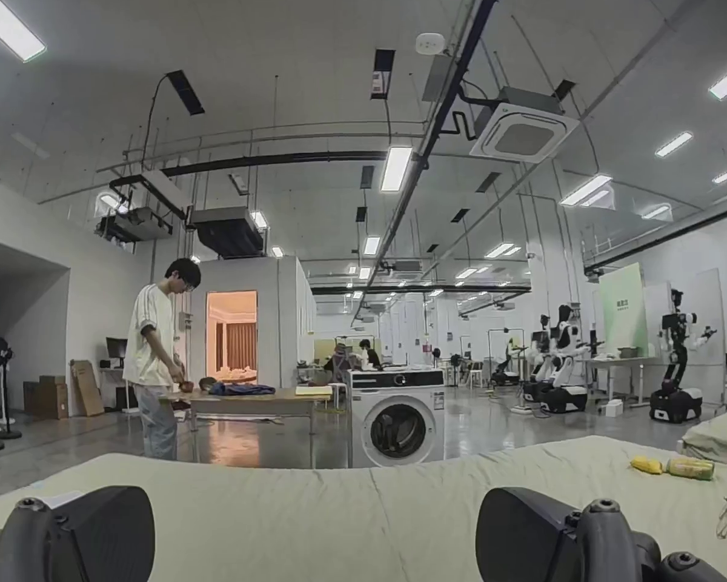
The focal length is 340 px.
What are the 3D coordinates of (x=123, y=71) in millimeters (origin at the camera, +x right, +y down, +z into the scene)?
(-3591, -3679, 3864)

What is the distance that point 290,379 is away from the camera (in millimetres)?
6641

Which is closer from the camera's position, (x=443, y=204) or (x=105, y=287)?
(x=105, y=287)

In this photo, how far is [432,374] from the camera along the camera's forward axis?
2.087 metres

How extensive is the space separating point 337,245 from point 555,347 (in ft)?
21.357

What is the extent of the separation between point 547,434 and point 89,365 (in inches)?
257.29

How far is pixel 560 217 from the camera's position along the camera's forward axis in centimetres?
715.9

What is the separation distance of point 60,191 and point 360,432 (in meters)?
9.172

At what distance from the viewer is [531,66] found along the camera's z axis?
454.0cm

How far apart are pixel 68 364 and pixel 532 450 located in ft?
18.851

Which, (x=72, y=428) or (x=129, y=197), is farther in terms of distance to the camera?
(x=129, y=197)

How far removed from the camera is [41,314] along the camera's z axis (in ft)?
12.428

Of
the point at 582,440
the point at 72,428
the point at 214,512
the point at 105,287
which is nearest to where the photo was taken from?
the point at 214,512

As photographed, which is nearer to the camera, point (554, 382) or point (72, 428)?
point (72, 428)

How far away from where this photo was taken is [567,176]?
7.674 metres

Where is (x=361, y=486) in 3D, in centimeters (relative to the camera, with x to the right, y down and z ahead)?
(0.7, 55.2, 87.1)

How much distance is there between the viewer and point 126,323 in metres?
5.404

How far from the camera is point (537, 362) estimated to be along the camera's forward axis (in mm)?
5840

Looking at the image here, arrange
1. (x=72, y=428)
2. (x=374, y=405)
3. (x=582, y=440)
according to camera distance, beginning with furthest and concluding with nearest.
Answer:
(x=72, y=428) → (x=374, y=405) → (x=582, y=440)

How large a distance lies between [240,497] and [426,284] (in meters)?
8.846

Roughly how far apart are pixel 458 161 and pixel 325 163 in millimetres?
3125

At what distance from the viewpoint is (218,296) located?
6991 mm

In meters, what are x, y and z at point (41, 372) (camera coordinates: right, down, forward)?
(-4.942, 1.130, 3.587)
